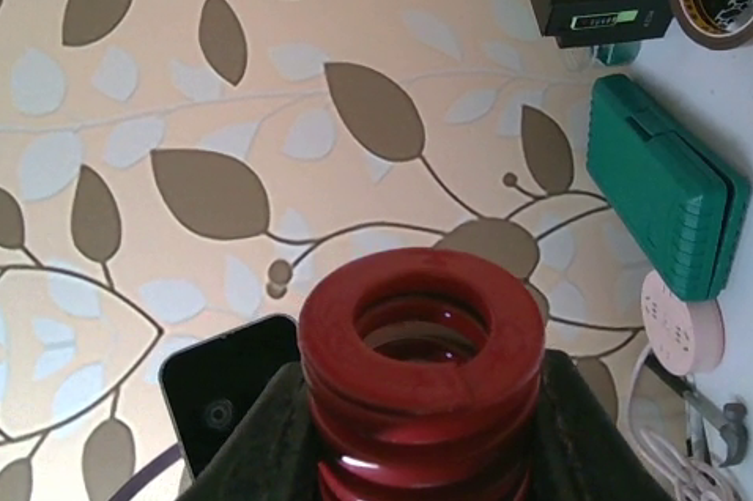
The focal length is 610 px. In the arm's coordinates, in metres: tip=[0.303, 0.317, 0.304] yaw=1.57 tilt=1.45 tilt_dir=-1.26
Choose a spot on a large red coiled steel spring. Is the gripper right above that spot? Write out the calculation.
Large red coiled steel spring: at (421, 341)
Where the gripper would land: right of the picture
Error right in the picture ≈ -0.002 m
Error up in the picture ≈ 0.009 m
Picture right, in the arm's axes = (cos(yaw), sin(yaw)) = (cos(1.57), sin(1.57)) = (0.001, 1.000)
Picture up, in the arm's axes = (-sin(yaw), cos(yaw)) = (-1.000, 0.001)
Move = error right · picture right + error up · picture up = -0.002 · (0.001, 1.000) + 0.009 · (-1.000, 0.001) = (-0.009, -0.002) m
Target = tip + move = (0.303, 0.317) + (-0.009, -0.002) = (0.294, 0.315) m
Distance to move = √((-0.009)² + (-0.002)²) = 0.009 m
Lined up (within 0.02 m)? 0.009 < 0.02, so yes
